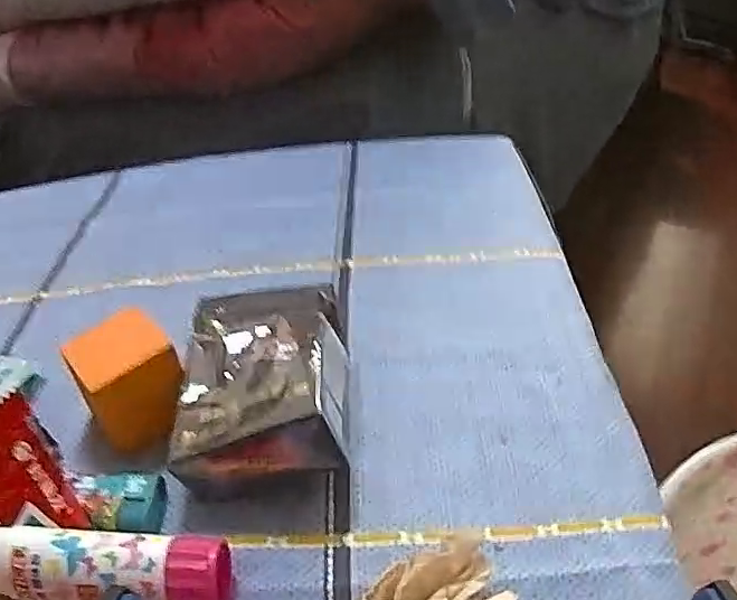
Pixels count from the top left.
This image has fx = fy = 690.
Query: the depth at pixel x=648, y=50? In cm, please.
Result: 148.1
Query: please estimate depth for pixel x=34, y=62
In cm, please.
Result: 63.2
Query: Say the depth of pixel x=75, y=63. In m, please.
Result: 0.603
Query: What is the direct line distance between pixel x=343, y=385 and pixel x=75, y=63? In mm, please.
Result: 526
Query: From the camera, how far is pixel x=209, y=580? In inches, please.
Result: 6.7
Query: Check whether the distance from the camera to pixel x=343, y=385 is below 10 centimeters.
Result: nope
